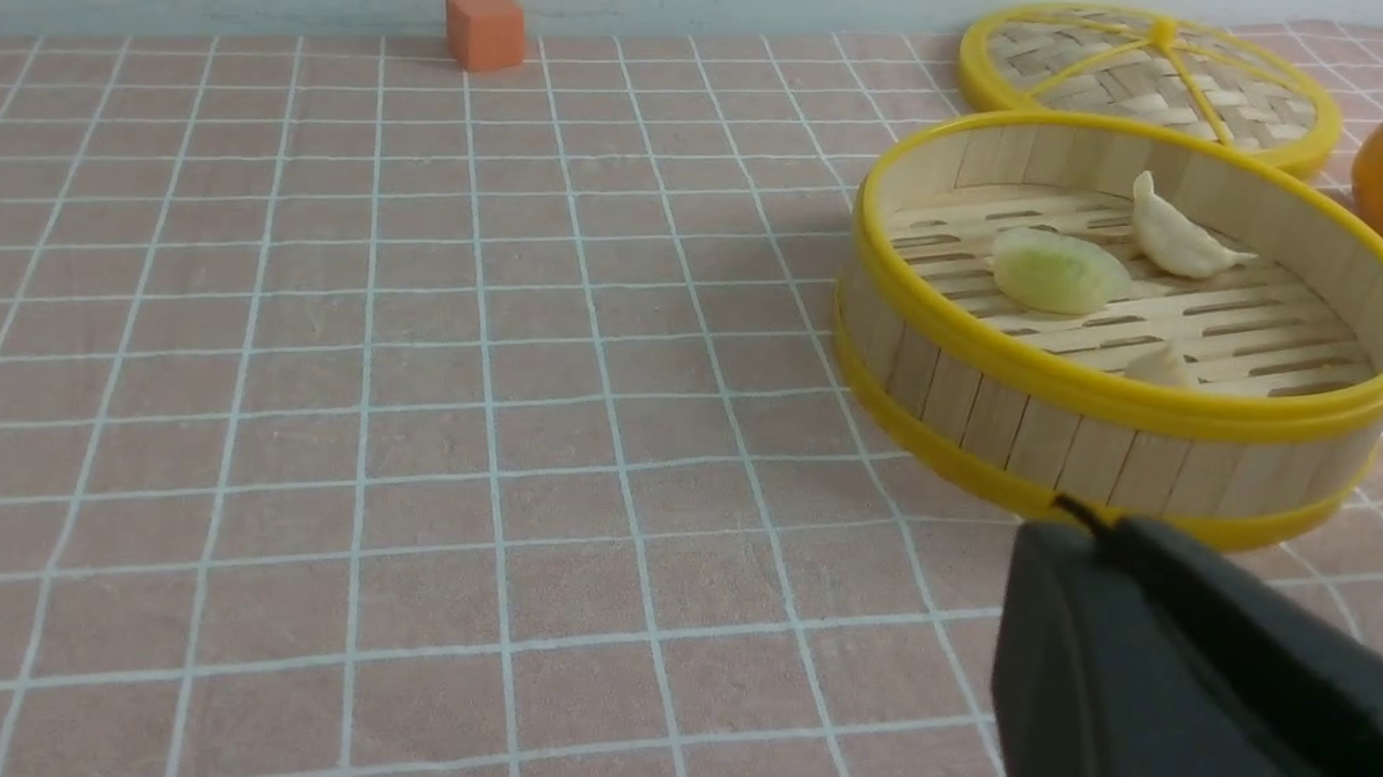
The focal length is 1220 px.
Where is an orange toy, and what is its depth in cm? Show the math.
Location: (486, 20)
Opposite edges: (446, 31), (524, 28)
Size in pixels = √((524 − 446)² + (31 − 28)²) = 78 px
Real size ≈ 4.4 cm
Depth = focal length × real size ÷ size in pixels = 1220 × 4.4 ÷ 78 = 68.8 cm
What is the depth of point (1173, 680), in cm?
9.0
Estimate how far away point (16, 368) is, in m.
0.47
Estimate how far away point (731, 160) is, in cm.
64.9
